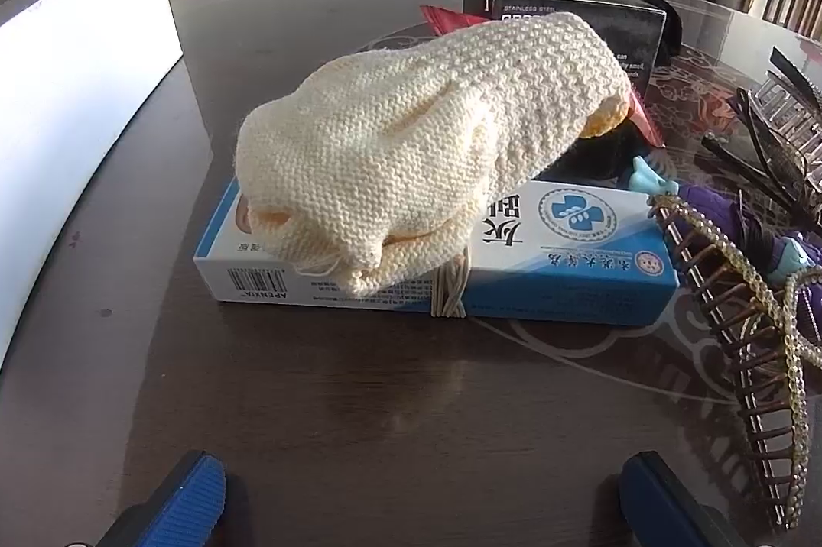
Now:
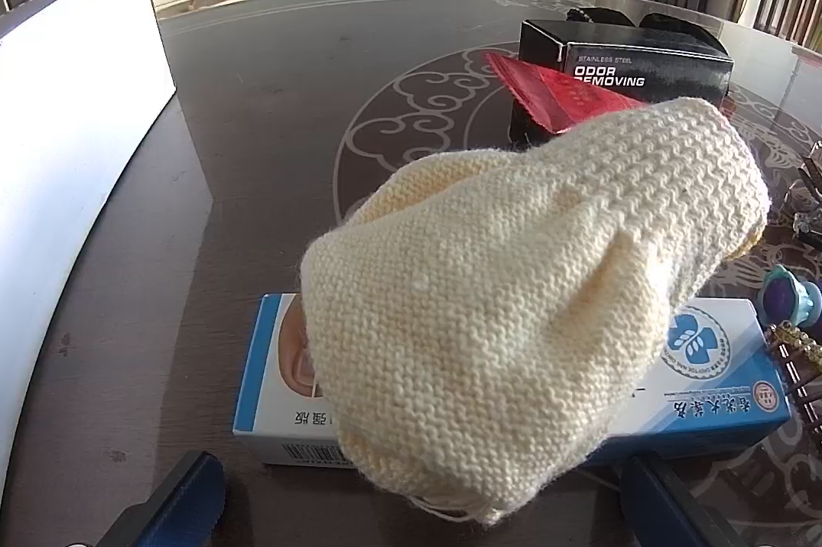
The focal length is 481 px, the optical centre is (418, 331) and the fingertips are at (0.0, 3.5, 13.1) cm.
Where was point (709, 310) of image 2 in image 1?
[600, 194]
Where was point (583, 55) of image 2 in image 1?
[508, 5]
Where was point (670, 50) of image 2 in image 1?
[597, 1]
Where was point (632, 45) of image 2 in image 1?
out of view
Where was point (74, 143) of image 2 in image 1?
[81, 94]
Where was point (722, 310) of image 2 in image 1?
[614, 197]
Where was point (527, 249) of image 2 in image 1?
[375, 89]
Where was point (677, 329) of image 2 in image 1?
[564, 204]
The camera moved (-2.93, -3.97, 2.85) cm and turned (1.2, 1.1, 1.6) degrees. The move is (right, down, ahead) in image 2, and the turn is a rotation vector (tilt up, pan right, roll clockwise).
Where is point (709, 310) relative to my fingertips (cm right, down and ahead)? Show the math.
Same point in image 1: (600, 194)
Lens distortion: too large to triangulate
Depth by eye ≈ 12.3 cm
Right of the camera ≈ 8.6 cm
Down from the camera ≈ -0.6 cm
Offset = (right, down, depth) − fingertips = (8.6, -0.6, 12.3) − (0.0, 3.5, 13.1) = (8.6, -4.1, -0.8) cm
Between the fingers? no
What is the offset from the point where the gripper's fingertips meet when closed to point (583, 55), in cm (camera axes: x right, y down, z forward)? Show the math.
Same point in image 1: (508, 5)
Lens distortion: too large to triangulate
Depth by eye ≈ 15.4 cm
Right of the camera ≈ 6.3 cm
Down from the camera ≈ -10.6 cm
Offset = (right, down, depth) − fingertips = (6.3, -10.6, 15.4) − (0.0, 3.5, 13.1) = (6.3, -14.1, 2.3) cm
Between the fingers? no
